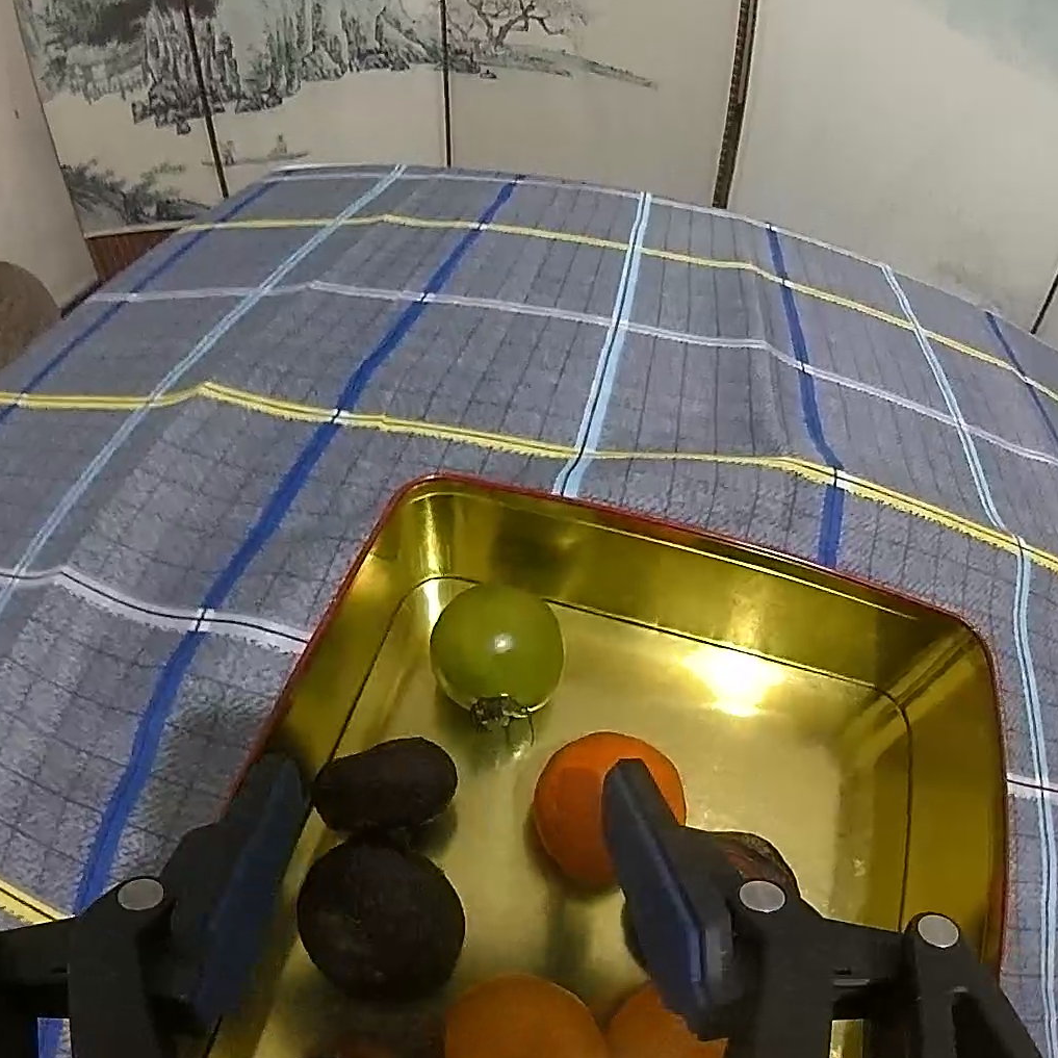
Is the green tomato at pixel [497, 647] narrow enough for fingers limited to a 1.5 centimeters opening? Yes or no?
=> no
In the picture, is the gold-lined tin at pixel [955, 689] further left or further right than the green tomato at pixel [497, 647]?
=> right
